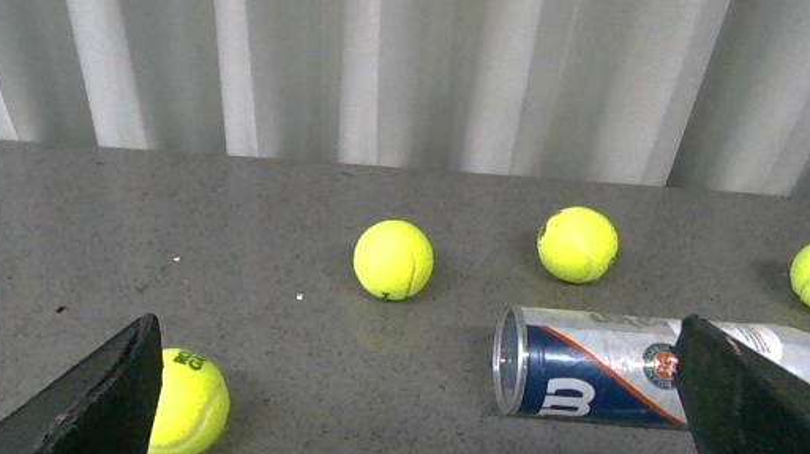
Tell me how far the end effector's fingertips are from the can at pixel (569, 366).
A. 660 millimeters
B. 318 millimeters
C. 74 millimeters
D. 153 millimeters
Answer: B.
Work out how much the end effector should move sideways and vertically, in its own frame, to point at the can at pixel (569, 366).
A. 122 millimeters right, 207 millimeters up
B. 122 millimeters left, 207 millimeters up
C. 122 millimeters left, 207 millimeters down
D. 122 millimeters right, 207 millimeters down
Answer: D.
